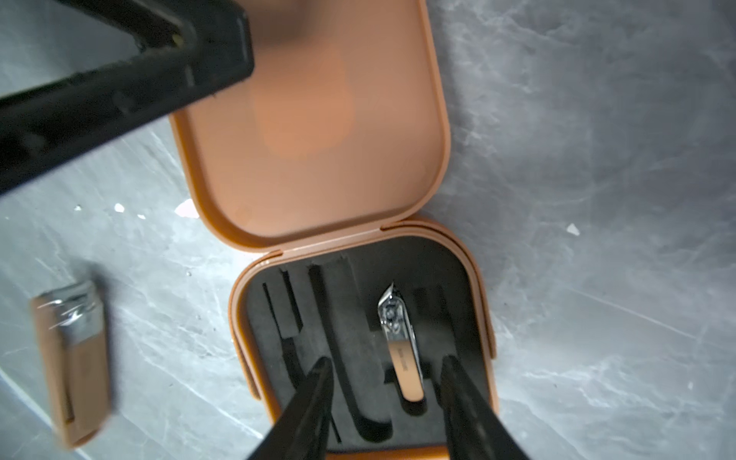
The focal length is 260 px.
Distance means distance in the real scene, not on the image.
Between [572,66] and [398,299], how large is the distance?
0.359 feet

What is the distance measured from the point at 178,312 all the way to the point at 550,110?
7.70 inches

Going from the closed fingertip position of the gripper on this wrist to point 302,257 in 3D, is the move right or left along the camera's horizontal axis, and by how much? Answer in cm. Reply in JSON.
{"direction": "left", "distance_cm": 3.0}

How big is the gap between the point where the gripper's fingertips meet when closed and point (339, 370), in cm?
2.8

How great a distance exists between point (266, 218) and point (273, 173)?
18 mm

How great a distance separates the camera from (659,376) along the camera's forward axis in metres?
0.127

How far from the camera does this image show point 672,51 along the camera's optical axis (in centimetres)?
9.8

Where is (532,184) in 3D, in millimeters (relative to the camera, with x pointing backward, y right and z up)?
(-111, 68, 17)

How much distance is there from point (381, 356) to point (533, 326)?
7.5 cm

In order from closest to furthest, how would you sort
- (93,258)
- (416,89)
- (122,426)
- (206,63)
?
1. (206,63)
2. (416,89)
3. (93,258)
4. (122,426)

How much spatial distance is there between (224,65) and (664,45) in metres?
0.154

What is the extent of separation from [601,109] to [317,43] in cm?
11.5

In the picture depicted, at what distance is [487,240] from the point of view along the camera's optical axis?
11.7cm

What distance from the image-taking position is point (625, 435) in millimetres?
136

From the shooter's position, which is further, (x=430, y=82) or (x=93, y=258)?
(x=93, y=258)

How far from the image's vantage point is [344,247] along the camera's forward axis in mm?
103

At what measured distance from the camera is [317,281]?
0.356 feet

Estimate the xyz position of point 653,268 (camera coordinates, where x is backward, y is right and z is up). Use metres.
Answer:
(-0.116, 0.126, -0.018)

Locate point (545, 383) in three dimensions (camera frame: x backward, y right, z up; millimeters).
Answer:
(-132, 87, -75)

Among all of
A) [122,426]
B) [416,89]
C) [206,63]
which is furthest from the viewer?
[122,426]

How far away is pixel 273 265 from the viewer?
0.353ft

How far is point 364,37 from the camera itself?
0.098 metres

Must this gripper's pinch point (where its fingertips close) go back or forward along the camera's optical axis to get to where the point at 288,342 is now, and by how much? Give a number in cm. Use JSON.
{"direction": "forward", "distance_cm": 2.1}

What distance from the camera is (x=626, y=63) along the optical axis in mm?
99

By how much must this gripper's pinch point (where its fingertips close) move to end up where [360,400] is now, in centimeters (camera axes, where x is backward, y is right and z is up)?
(-2.2, -0.7, -2.4)

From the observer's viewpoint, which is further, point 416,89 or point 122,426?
point 122,426

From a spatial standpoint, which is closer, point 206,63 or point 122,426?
point 206,63
